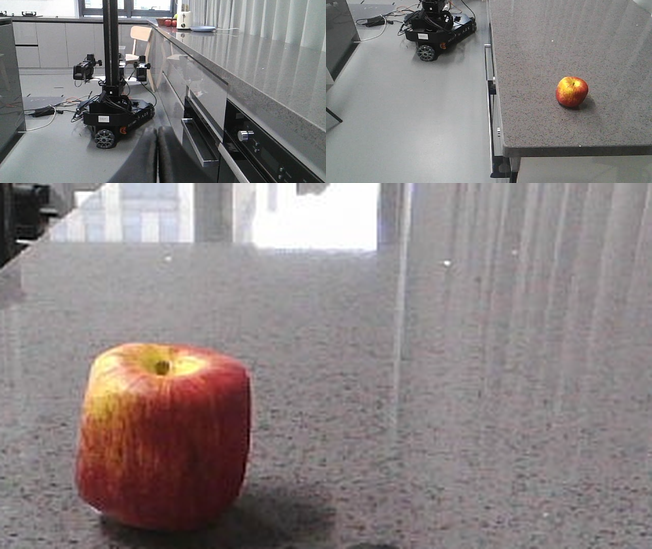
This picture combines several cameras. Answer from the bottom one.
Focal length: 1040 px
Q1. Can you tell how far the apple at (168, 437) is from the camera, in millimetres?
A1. 378

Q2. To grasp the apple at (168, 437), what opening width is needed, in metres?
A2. 0.063

